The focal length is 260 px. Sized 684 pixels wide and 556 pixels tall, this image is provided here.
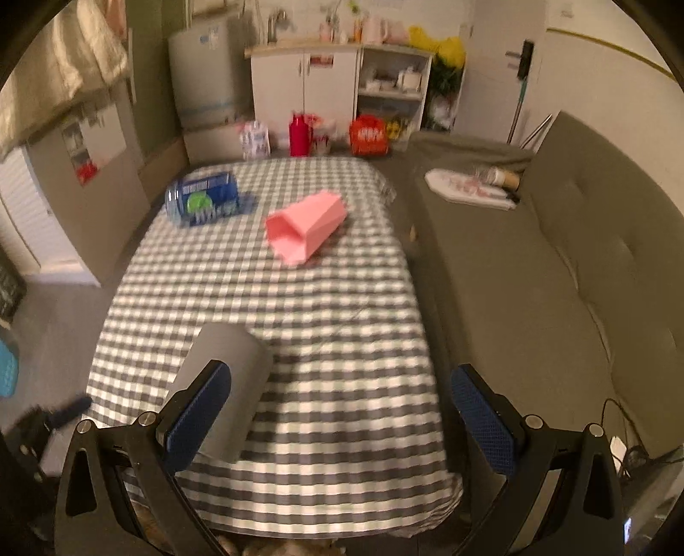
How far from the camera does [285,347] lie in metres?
0.248

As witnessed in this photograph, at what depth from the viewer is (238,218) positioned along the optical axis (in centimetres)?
37.0

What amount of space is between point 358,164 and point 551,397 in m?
0.631

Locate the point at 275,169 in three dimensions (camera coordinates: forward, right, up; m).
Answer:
(0.467, -0.129, 0.228)

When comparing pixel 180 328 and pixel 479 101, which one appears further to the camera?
pixel 479 101

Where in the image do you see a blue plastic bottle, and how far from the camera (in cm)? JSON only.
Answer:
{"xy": [203, 198], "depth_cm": 32.4}

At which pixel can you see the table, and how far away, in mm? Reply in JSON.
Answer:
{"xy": [342, 325], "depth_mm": 263}

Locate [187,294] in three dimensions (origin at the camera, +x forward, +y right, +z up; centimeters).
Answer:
(28.0, -18.8, -0.9)

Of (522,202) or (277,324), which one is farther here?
(522,202)

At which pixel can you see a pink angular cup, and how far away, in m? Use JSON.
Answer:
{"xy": [305, 228], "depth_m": 0.274}

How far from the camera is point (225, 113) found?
1364 millimetres

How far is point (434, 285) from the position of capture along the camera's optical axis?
0.696 meters

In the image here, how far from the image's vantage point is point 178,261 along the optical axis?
31.2 cm

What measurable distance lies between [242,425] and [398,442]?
12.7 cm

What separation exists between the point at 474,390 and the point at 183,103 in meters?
2.082

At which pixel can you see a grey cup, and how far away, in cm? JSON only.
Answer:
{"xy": [246, 369], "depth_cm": 17.7}

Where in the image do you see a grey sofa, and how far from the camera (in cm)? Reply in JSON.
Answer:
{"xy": [555, 264], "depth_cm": 63.6}

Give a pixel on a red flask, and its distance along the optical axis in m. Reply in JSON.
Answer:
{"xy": [299, 134], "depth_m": 1.313}

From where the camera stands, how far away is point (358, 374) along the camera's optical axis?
0.763ft

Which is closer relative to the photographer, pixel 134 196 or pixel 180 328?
pixel 180 328

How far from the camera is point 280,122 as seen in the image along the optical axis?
155.7 cm

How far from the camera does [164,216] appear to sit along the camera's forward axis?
1.234 feet

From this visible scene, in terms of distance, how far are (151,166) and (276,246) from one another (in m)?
1.598
